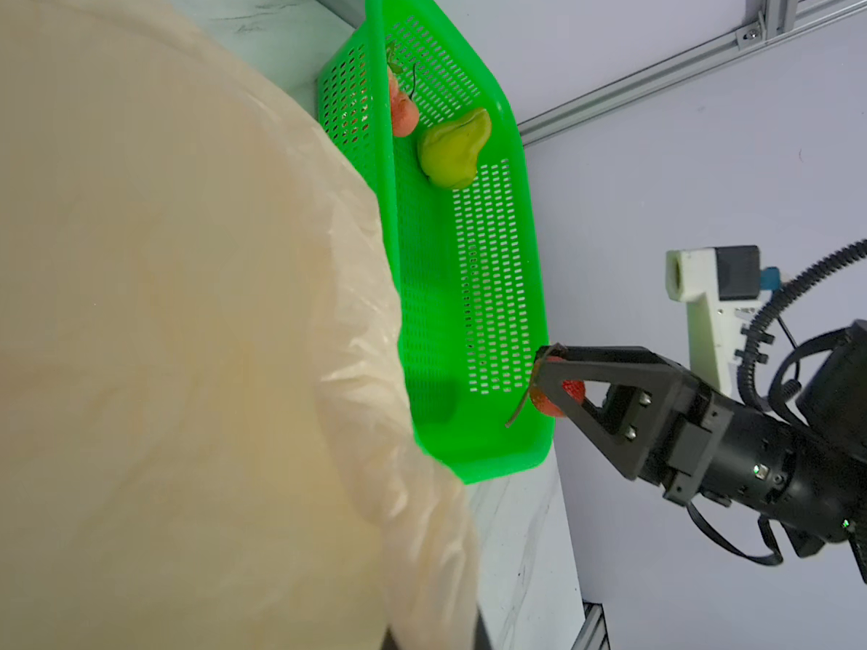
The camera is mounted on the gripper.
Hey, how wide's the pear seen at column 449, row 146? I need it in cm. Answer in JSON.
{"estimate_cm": 7.3}
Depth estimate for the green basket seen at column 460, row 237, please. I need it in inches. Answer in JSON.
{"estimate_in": 22.3}
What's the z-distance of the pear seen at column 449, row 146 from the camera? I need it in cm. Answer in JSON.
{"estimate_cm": 51.6}
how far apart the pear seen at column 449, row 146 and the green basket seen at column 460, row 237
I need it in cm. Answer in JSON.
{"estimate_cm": 9.8}
